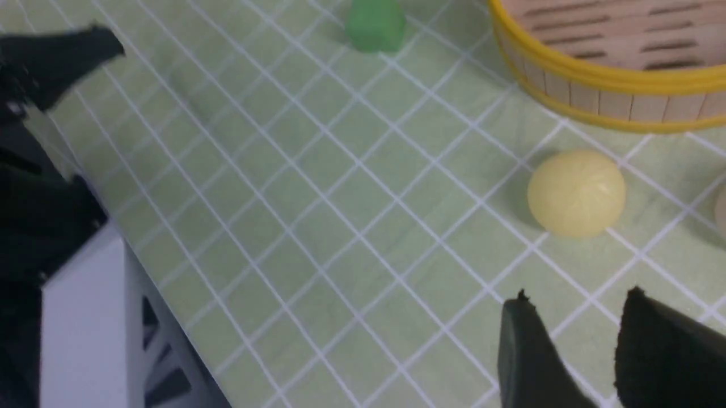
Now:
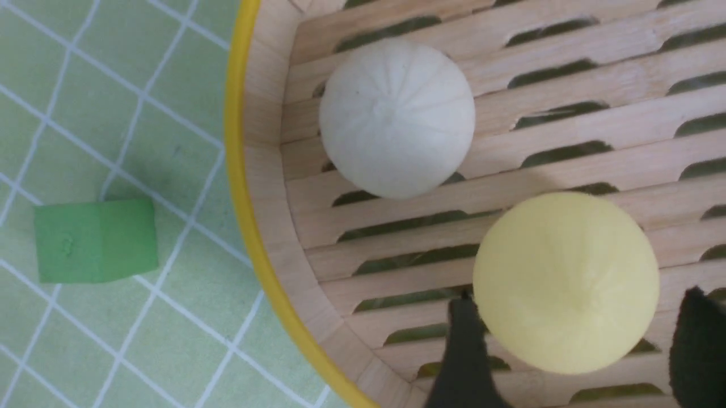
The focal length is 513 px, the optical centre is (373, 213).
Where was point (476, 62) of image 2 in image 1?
out of view
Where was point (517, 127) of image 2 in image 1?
out of view
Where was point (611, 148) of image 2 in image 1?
out of view
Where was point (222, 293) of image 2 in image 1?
[432, 65]
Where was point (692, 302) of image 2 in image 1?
on the gripper
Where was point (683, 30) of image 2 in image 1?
out of view
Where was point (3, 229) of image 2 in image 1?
[308, 29]
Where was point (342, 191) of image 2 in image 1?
out of view
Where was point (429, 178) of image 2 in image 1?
out of view
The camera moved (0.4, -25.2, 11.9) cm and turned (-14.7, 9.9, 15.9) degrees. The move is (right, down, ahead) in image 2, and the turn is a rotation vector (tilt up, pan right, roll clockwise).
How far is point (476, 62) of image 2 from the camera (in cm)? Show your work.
In image 1: out of view, so can't triangulate
Depth ~ 18.6 cm
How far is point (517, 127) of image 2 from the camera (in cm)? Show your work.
In image 1: out of view, so can't triangulate
Depth ~ 18.6 cm
